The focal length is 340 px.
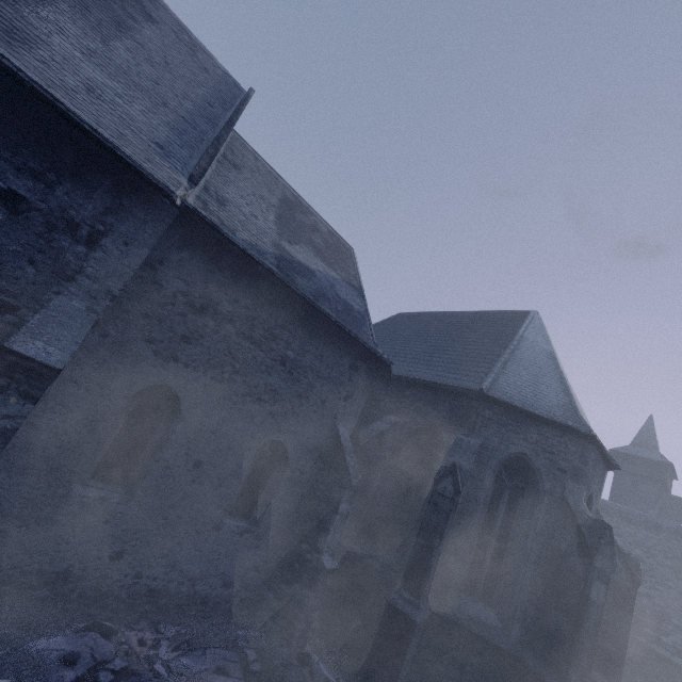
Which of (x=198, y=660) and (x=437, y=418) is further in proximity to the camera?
(x=437, y=418)

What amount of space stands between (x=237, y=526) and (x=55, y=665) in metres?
3.33

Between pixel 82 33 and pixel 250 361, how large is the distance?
6.79 meters

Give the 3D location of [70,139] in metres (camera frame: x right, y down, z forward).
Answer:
(-4.18, -3.12, 5.27)

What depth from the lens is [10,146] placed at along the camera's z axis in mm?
4863

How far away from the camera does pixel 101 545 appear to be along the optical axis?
238 inches

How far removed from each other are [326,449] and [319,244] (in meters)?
6.33

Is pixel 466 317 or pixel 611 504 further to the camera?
pixel 611 504

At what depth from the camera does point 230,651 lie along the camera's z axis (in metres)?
6.25

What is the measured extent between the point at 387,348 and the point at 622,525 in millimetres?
19546

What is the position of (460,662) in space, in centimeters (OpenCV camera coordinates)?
(255, 684, 726)

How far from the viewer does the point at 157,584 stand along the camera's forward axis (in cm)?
663

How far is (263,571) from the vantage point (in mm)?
8047

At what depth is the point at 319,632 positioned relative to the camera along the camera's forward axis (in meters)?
8.60

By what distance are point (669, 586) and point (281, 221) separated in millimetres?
24122

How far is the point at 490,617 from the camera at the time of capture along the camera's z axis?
25.7 feet

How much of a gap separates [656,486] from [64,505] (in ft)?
133

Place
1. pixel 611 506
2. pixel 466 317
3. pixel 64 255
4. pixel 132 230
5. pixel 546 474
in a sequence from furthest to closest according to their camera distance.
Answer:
pixel 611 506, pixel 466 317, pixel 546 474, pixel 132 230, pixel 64 255

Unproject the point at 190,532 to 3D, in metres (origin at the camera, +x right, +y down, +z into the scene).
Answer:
(-3.08, 3.91, 6.97)

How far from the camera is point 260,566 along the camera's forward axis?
7.99 meters

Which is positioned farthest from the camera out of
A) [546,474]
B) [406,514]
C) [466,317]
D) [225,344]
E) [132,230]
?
[466,317]

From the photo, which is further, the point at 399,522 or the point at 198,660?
the point at 399,522

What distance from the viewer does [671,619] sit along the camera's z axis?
1498cm
